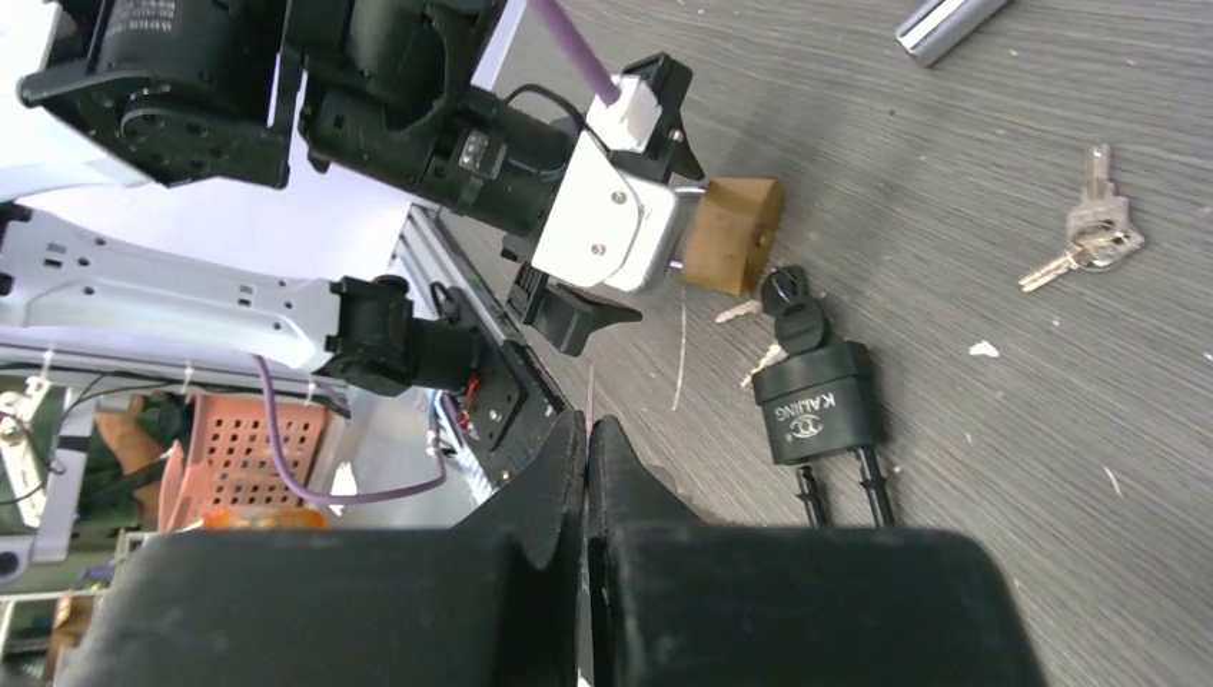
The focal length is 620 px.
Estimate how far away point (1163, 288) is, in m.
0.216
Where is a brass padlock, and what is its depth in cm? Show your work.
Location: (733, 231)
Opposite edges: (716, 289), (748, 178)
Size in pixels = √((748 − 716)² + (289 − 178)²) = 116 px
Physical size ≈ 6.6 cm
Depth = focal length × physical size ÷ size in pixels = 620 × 6.6 ÷ 116 = 35.3 cm
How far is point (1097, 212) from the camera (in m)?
0.230
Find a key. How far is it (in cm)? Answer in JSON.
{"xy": [784, 294], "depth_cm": 32.8}
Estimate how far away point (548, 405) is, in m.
0.494
